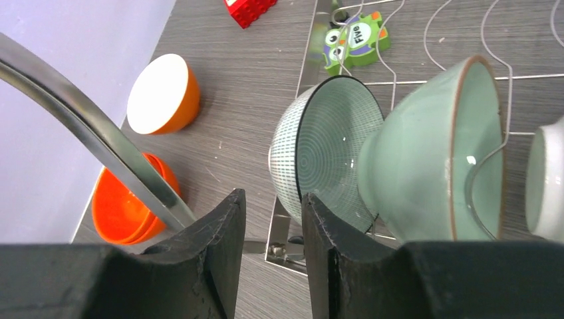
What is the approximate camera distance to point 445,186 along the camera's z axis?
0.111 m

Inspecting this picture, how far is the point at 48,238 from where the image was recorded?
520 millimetres

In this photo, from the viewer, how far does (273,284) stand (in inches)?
11.35

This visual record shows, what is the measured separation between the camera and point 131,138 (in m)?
0.481

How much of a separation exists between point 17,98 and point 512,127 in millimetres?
628

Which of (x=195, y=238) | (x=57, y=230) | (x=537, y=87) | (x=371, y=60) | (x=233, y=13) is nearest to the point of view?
(x=195, y=238)

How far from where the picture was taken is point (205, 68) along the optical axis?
0.436 meters

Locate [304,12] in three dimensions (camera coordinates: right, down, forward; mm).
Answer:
(33, -193, 368)

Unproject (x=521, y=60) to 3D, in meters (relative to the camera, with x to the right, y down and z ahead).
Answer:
(0.201, -0.085, 0.235)

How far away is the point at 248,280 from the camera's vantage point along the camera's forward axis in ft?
0.996

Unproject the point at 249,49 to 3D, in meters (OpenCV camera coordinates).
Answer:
(-0.041, -0.158, 0.400)

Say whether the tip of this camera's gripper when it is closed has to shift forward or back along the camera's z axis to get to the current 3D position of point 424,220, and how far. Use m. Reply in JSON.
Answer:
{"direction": "back", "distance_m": 0.028}

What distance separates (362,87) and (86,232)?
49.4 cm

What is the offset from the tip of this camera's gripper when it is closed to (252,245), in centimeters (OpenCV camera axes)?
(-1.6, 4.1, 5.7)

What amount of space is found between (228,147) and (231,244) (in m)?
0.280

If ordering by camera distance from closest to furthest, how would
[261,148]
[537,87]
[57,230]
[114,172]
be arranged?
1. [114,172]
2. [537,87]
3. [261,148]
4. [57,230]

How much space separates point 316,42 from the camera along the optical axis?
0.877 ft

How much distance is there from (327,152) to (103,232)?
28.3cm

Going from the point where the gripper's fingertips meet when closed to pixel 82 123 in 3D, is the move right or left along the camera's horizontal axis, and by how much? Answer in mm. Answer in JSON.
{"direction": "left", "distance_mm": 72}

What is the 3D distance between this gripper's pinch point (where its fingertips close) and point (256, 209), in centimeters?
17.8

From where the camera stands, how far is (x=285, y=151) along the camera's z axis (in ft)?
0.548

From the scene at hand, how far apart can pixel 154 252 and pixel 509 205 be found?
0.249 metres

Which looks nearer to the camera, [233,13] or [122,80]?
[233,13]

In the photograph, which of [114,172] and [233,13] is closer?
[114,172]

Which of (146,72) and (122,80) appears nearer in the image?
(146,72)

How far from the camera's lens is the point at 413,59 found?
28.0 centimetres

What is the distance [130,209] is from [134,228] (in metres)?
0.028
